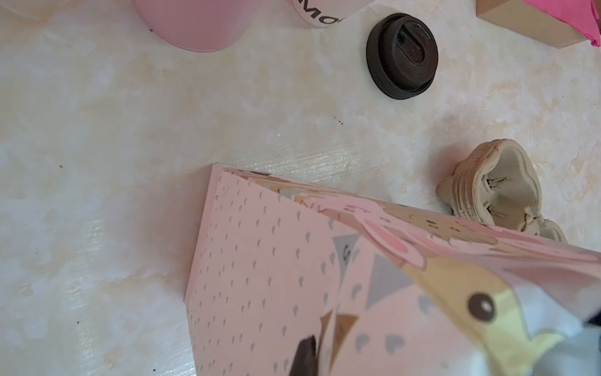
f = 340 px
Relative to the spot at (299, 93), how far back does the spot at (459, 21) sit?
3.7 inches
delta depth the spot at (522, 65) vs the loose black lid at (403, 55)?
5.2 inches
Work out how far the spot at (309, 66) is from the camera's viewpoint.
13.3 inches
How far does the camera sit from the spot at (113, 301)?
10.7 inches
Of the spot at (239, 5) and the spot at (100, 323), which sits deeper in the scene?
the spot at (100, 323)
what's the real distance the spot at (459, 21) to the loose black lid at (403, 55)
5.8 inches
